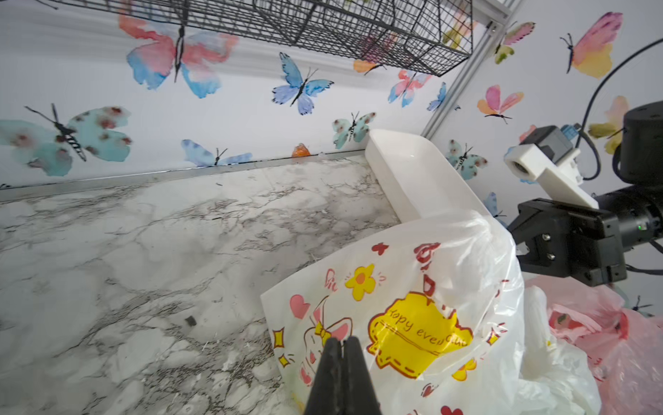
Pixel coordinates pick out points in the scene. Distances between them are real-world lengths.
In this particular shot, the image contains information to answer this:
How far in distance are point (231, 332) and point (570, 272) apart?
1.283 ft

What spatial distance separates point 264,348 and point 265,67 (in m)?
0.421

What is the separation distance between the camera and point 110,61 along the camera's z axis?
12.50 inches

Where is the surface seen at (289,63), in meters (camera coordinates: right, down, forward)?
(-0.077, -0.249, 0.451)

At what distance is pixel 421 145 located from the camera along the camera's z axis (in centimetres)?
75.5

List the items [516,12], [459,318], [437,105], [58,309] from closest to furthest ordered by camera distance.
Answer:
1. [459,318]
2. [58,309]
3. [516,12]
4. [437,105]

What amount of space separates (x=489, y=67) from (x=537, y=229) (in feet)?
2.249

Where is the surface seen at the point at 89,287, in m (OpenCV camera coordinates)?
(-0.291, 0.090, 0.296)

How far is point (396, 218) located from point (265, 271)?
13.02 inches

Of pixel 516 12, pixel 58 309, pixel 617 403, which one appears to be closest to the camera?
pixel 58 309

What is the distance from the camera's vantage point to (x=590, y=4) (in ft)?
1.793

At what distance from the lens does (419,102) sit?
0.756m

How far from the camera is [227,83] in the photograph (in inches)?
16.29

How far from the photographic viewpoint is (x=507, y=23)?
66.1 centimetres

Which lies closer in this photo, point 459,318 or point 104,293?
point 459,318

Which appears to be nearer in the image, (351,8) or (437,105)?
(351,8)

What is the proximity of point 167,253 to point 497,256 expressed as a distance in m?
0.399

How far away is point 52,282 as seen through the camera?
0.942 ft

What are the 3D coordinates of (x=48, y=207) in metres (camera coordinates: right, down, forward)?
(-0.385, 0.000, 0.337)

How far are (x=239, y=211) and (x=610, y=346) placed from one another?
2.012ft

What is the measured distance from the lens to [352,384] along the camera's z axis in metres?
0.068

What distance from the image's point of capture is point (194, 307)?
1.051 feet
